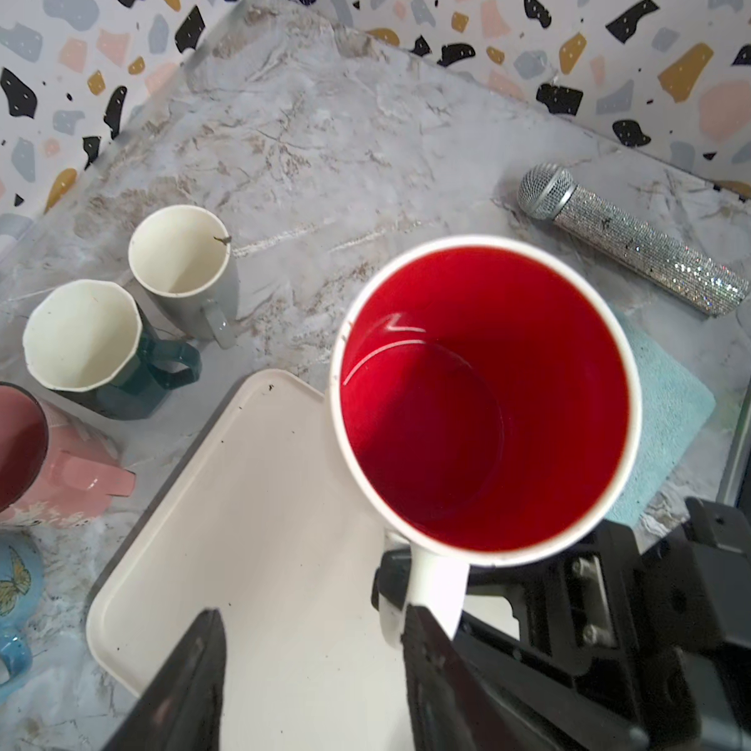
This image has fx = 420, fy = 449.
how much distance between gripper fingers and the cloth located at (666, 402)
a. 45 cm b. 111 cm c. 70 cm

a.

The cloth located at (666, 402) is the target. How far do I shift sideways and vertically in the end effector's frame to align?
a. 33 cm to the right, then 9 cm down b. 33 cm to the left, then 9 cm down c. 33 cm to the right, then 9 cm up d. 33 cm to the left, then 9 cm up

a.

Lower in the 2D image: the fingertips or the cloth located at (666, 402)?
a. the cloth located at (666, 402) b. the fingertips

b.

